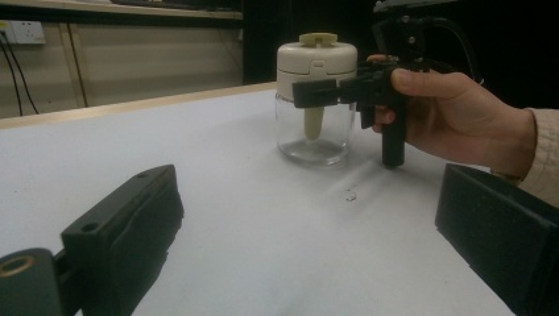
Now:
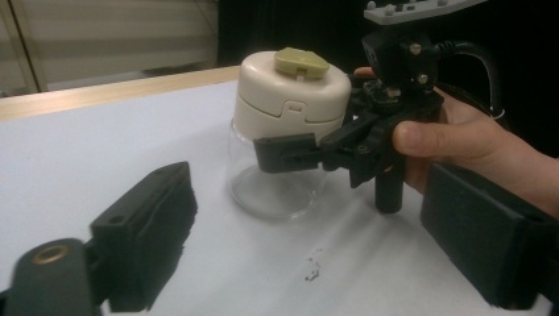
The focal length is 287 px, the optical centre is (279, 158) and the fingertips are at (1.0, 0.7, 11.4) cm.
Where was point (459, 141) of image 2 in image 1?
[440, 82]
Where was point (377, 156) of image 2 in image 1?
[379, 89]
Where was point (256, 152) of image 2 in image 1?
[293, 93]
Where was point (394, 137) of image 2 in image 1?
[392, 77]
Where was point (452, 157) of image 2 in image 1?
[436, 98]
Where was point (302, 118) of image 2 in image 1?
[324, 72]
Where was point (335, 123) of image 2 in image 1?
[350, 75]
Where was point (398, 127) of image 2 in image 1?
[394, 71]
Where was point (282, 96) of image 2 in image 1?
[308, 59]
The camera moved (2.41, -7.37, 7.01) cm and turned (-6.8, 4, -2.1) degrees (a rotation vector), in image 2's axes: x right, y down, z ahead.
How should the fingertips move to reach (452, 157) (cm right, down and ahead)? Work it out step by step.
Same point in image 1: (436, 98)
Lens distortion: small
Without the rotation = (436, 98) rotated by (6.8, -4, 2.1) degrees = (418, 70)
Disparity in y = 70 - 157 = -87 px
Pixels from centre = 70 - 158 = -88 px
Depth = (focal length * move down - pixels from centre * move ahead) / disparity = (287 * (-7.37) - (-88) * 7.01) / (-87) = (-2115.19 - (-616.88)) / (-87) = -1498.31 / (-87) = 17.2 cm
Right of the camera = (x - centre x) * depth / focal length = (452 - 279) * 17.2 / 287 = 10.4 cm
Down from the camera = (y - centre y) * depth / focal length = (157 - 158) * 17.2 / 287 = -0.1 cm
From the fingertips = (right, down, depth) - fingertips = (10.4, -0.1, 17.2) - (1.0, 0.7, 11.4) = (9.4, -0.8, 5.8) cm
Between the fingers? no
